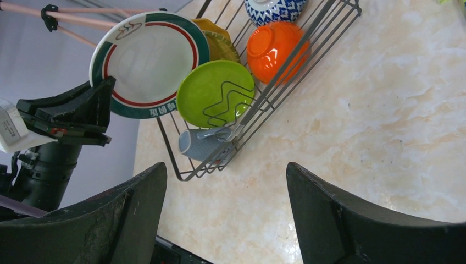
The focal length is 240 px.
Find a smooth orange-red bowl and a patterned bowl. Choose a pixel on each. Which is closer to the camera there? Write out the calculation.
Smooth orange-red bowl: at (274, 39), depth ≈ 36.7 cm
Patterned bowl: at (266, 11), depth ≈ 40.4 cm
Comparison: 36.7 < 40.4
Closer: smooth orange-red bowl
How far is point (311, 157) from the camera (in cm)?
37.6
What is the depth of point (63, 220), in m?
0.06
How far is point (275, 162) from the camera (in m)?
0.42
